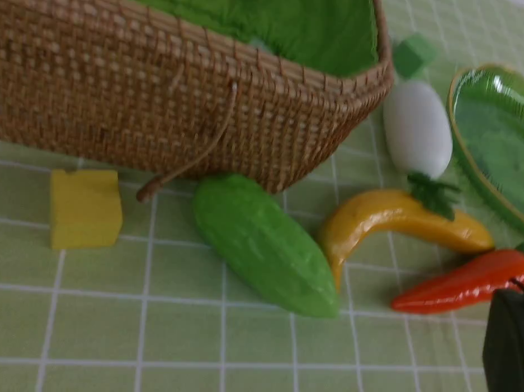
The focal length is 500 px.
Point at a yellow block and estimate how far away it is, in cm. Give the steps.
Pixel: (86, 215)
Edge pixels: (86, 170), (86, 247)
Span in pixels = 247 - 170 = 77 px
Physical span ≈ 4.6 cm
Depth = focal length * physical span / span in pixels = 500 * 4.6 / 77 = 29.9 cm
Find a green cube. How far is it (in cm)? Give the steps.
Pixel: (415, 52)
Edge pixels: (399, 43), (423, 68)
Span in pixels = sqrt((423 - 399)^2 + (68 - 43)^2) = 35 px
Physical span ≈ 3.8 cm
Depth = focal length * physical span / span in pixels = 500 * 3.8 / 35 = 54.3 cm
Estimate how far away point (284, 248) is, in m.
0.317
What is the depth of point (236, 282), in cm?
35.0
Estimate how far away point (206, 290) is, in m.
0.335
